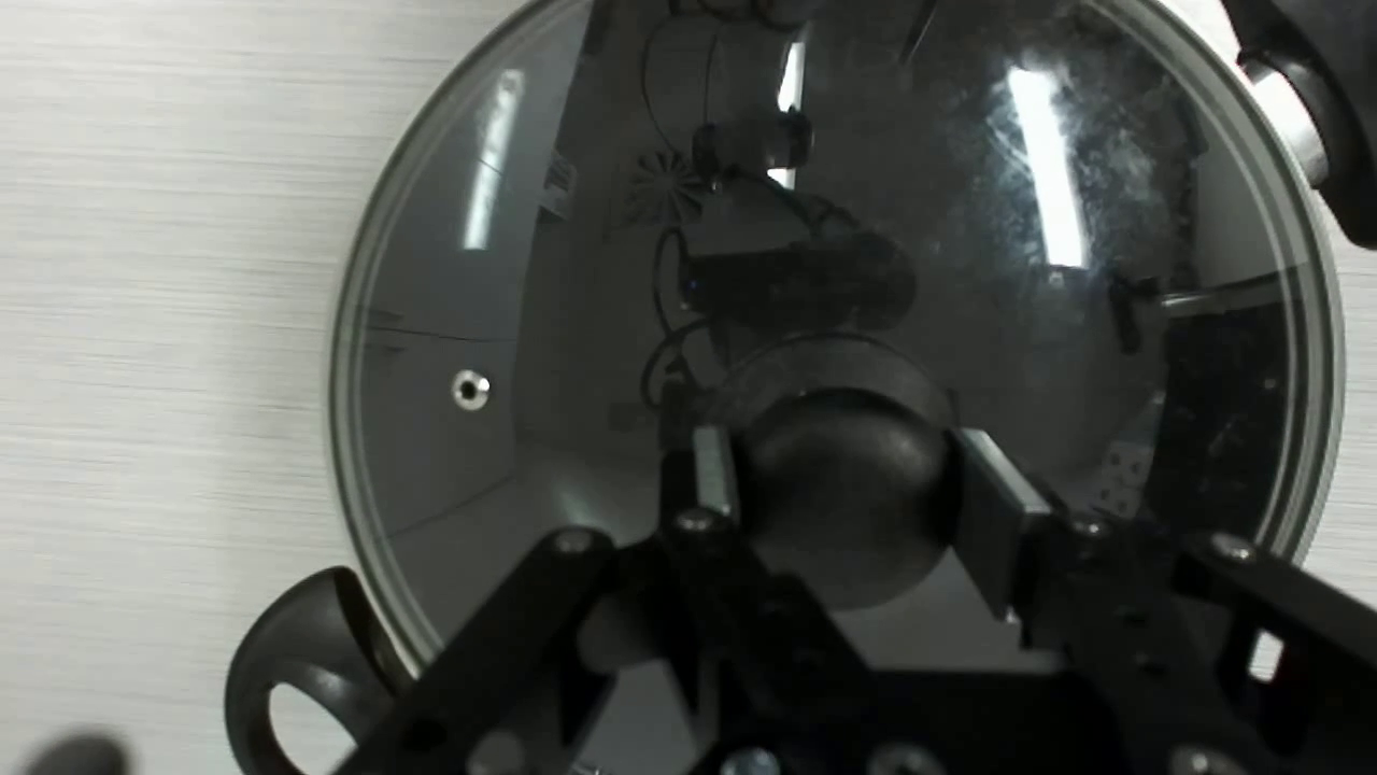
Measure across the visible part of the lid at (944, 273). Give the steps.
Actual size ~ 24.0 cm
Opposite edges: (335, 349), (1315, 227)
Size in pixels = sqrt((1315 - 335)**2 + (349 - 227)**2) = 988 px
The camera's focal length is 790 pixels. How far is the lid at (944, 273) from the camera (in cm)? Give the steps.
Distance = focal length * actual size / size in pixels = 790 * 24.0 / 988 = 19.2 cm
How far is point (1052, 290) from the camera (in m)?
0.192
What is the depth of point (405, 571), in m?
0.217
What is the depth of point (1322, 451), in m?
0.196
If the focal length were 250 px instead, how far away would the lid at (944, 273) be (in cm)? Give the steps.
Distance = focal length * actual size / size in pixels = 250 * 24.0 / 988 = 6.1 cm
